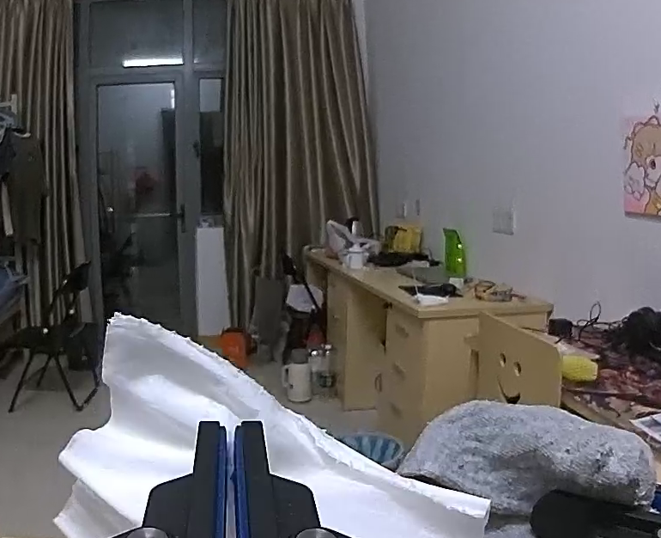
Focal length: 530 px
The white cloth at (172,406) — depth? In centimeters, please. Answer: Looks like 12.1 cm.
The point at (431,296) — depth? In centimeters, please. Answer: Looks like 185.1 cm.
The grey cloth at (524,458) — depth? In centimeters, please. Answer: Looks like 15.2 cm.
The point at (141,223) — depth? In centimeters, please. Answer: Looks like 361.4 cm.
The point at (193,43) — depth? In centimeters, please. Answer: Looks like 356.1 cm.
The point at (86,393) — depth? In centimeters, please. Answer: Looks like 270.0 cm.
